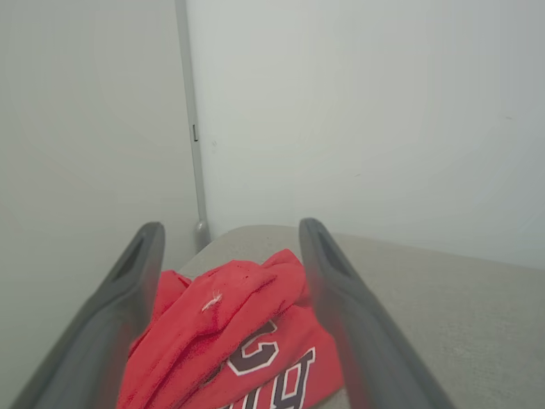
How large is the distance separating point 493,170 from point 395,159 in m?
0.15

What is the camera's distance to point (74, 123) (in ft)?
1.54

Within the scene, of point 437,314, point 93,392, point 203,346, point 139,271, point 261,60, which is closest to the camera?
point 93,392

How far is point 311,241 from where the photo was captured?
94 millimetres

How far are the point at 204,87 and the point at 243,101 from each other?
0.09 meters

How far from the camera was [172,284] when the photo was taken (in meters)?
0.34

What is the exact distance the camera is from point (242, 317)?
0.905ft

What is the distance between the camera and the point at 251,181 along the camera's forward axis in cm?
74.0

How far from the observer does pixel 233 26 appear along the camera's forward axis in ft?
2.06

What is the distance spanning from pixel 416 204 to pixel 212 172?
1.398ft

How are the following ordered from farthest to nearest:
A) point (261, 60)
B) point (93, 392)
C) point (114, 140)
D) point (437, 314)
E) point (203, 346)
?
point (261, 60), point (114, 140), point (437, 314), point (203, 346), point (93, 392)

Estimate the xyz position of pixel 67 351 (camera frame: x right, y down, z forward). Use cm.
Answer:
(-3.9, 2.8, 6.2)

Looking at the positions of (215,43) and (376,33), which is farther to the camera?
(215,43)

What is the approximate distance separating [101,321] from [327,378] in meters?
0.23

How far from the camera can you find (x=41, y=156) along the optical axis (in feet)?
1.42

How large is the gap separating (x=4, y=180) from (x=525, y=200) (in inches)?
29.37

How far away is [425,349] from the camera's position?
0.997 ft

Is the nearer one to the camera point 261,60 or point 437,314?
point 437,314

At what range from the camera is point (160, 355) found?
241 mm

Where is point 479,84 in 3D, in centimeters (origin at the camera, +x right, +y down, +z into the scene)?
(31.0, -18.1, 52.7)

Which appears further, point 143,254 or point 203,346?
point 203,346

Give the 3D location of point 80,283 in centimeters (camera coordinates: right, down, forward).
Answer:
(-30.1, 12.4, 51.0)
